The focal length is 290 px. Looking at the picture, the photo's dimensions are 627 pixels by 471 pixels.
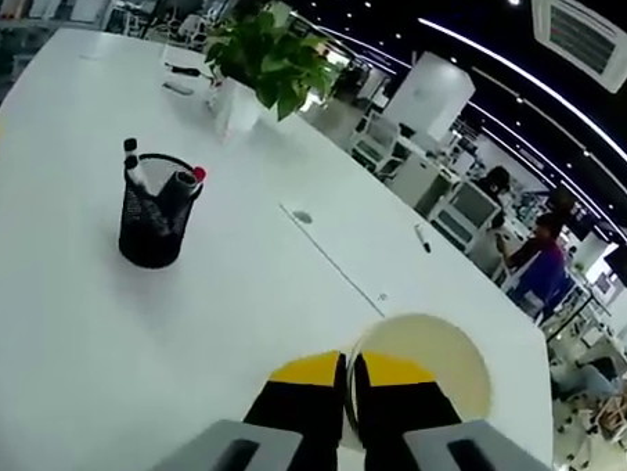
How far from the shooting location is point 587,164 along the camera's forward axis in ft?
12.509

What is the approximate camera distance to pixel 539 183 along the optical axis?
15.433 feet

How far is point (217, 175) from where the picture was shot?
1.724ft

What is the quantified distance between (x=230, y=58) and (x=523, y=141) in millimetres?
6289

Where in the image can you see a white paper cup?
[425, 358]

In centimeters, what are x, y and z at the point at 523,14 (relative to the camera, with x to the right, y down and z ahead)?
(208.1, -225.1, 172.0)

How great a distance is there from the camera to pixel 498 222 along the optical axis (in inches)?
92.96

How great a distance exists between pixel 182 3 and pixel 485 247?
6.994 m

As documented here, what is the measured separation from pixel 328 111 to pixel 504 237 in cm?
417.0

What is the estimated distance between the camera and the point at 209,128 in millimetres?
677

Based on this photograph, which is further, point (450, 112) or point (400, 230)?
point (450, 112)

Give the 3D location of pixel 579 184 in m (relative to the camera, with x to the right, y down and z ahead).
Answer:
(5.699, -1.035, 4.282)

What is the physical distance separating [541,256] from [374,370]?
2.290 m

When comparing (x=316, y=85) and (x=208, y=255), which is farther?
(x=316, y=85)

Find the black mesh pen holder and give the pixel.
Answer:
(152, 216)

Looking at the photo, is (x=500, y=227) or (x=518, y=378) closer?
(x=518, y=378)

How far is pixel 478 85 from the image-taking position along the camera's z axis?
4.733m

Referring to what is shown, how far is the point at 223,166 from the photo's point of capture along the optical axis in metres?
0.560

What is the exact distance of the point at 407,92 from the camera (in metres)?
4.725
